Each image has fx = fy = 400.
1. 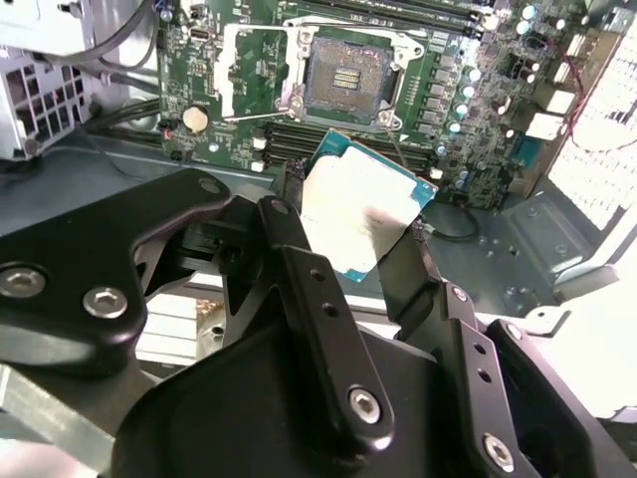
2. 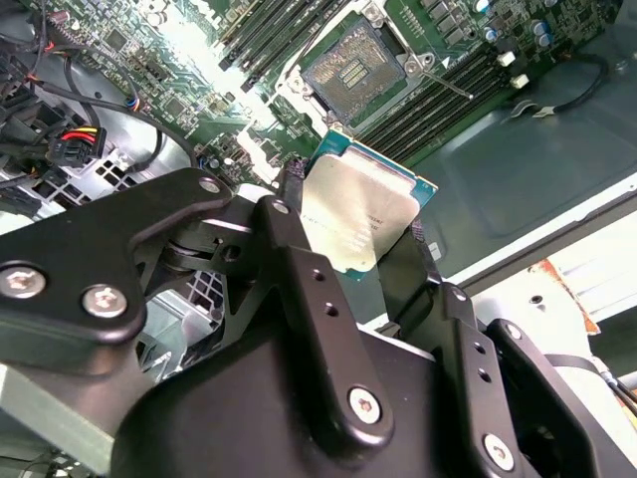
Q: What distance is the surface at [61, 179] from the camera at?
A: ~25.8 cm.
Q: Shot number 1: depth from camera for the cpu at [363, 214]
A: ~14.8 cm.
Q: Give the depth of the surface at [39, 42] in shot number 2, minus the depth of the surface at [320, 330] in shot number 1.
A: 20.3 cm.
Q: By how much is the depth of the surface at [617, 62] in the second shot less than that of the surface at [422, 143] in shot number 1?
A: 9.0 cm.
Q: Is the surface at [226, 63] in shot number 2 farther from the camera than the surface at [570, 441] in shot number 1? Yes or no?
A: Yes.
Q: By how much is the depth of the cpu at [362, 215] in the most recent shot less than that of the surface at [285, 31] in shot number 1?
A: 13.3 cm.
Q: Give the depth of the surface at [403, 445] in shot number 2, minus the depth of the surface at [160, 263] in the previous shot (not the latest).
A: -3.3 cm.
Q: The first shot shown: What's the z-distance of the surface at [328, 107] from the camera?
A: ~30.9 cm.
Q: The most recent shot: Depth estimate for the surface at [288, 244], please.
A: ~9.7 cm.
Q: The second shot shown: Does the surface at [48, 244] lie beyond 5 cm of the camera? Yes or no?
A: Yes.
